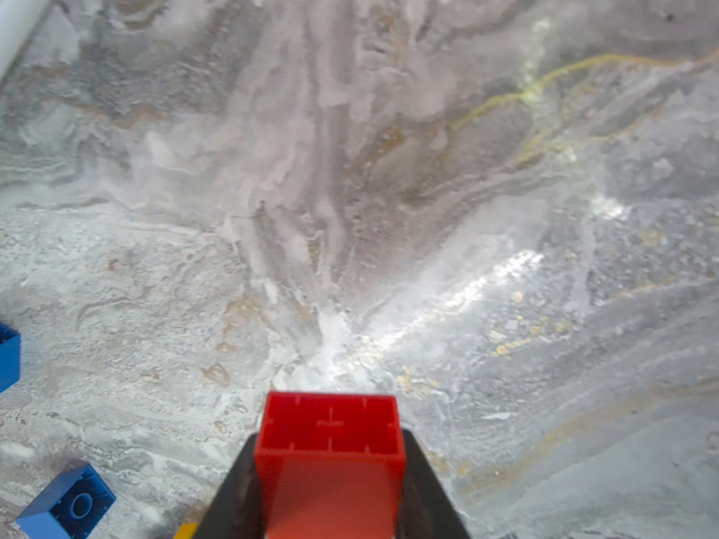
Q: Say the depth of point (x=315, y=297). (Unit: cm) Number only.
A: 16.2
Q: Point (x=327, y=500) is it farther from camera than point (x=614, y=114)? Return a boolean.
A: false
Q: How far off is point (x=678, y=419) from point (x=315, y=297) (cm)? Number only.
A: 15.0
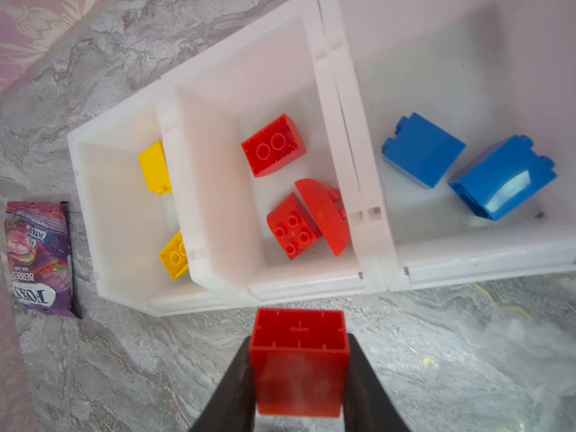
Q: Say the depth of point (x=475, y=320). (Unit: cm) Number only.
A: 18.0
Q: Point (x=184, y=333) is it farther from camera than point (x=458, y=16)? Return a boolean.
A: true
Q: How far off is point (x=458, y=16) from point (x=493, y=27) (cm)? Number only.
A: 2.4
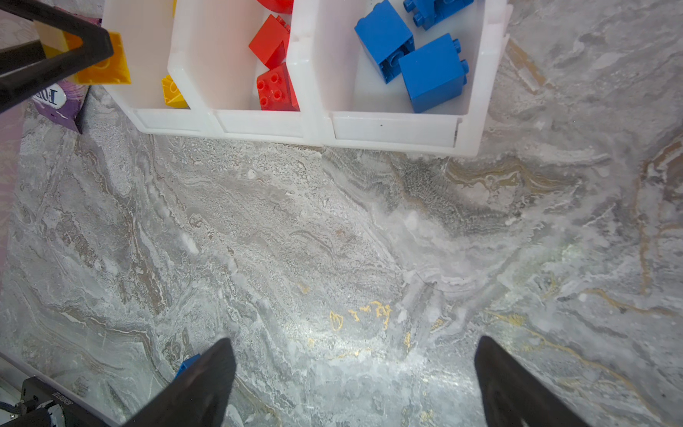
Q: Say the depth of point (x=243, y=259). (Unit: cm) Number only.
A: 28.5
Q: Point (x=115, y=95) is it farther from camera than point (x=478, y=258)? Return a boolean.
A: true
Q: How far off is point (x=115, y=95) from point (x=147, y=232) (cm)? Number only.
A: 15.5
